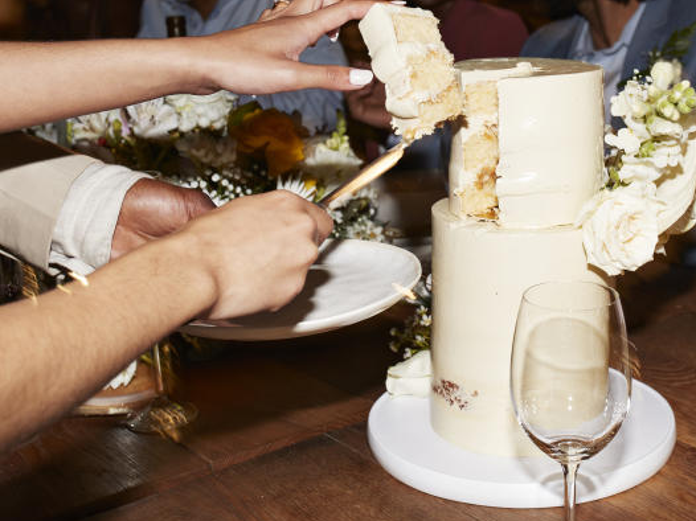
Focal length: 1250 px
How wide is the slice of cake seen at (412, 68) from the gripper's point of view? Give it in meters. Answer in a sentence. Width-wise, the slice of cake seen at (412, 68) comes in at 0.054m.
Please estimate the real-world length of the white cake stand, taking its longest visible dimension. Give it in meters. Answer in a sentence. Taking its longest dimension, the white cake stand measures about 0.219m.
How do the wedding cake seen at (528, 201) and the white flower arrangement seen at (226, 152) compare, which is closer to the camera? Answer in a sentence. Comparing the wedding cake seen at (528, 201) with the white flower arrangement seen at (226, 152), the nearer to the camera is the wedding cake.
